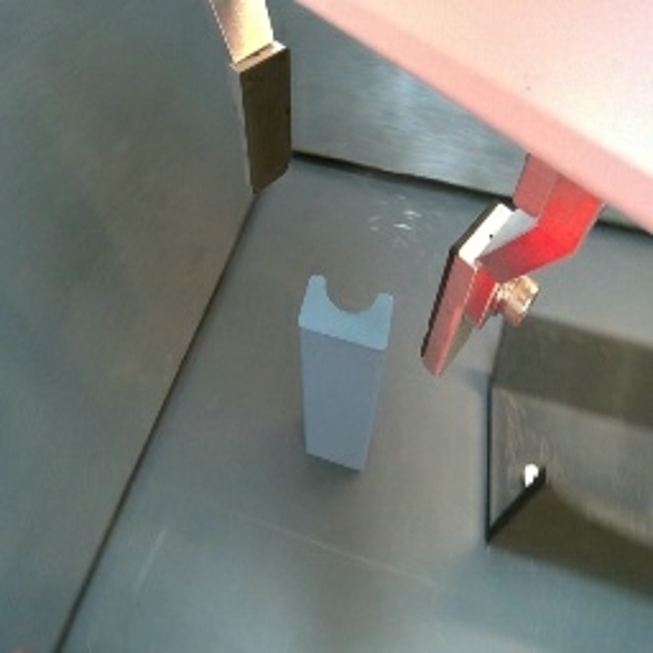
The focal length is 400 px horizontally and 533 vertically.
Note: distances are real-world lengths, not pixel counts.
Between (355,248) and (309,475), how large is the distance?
150 millimetres

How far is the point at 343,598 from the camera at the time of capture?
0.704 feet

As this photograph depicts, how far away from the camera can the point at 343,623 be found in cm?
20.9

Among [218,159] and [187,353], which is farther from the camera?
[218,159]

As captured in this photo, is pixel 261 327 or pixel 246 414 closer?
pixel 246 414

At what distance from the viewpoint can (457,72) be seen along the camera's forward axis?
0.240 ft

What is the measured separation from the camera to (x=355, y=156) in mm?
367

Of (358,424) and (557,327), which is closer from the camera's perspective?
(358,424)

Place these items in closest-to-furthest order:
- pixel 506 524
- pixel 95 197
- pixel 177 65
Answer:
pixel 506 524, pixel 95 197, pixel 177 65

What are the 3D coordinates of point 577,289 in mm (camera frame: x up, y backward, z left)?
(23, -311, -203)

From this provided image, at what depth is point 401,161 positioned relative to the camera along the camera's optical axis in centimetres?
35.9

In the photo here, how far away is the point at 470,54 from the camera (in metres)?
0.07

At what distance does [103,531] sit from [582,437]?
289 mm

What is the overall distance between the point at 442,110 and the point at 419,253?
101mm

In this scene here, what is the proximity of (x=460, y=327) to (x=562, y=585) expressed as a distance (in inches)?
6.82

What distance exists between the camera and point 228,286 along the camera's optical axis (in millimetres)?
313

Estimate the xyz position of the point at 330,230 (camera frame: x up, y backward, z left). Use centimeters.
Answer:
(6.3, -34.1, -1.0)

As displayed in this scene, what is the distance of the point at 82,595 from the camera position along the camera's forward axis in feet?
0.70

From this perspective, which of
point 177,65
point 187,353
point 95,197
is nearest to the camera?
point 95,197

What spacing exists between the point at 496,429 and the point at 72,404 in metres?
0.25

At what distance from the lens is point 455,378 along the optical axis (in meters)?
0.28

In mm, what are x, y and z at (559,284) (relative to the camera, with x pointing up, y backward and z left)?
(27, -314, -191)
